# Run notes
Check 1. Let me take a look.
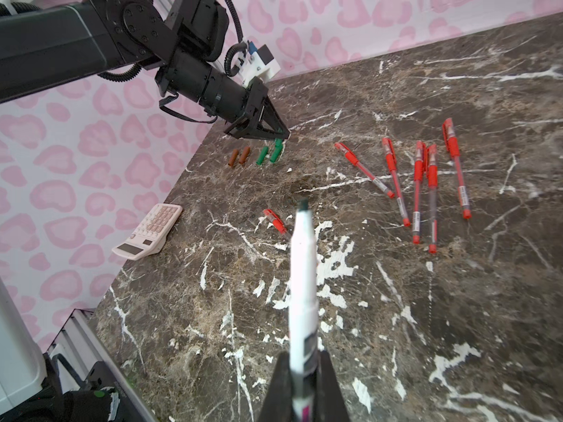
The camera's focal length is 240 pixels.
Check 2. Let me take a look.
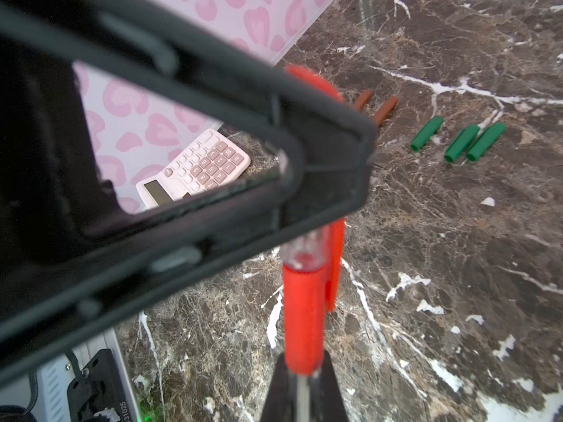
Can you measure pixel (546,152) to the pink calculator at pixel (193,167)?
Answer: Close to 41.7 centimeters.
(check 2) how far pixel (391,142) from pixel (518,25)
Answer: Roughly 19.5 centimeters.
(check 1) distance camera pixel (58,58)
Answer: It's roughly 25.4 centimeters from the lens.
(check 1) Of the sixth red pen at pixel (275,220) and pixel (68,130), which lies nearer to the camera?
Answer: That's the sixth red pen at pixel (275,220).
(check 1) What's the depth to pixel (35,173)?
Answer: Pixel (35,173) sits about 54.6 centimeters away.
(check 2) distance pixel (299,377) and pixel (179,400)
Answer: It comes to 28.3 centimeters.
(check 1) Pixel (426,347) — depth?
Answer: Its depth is about 22.5 centimeters.
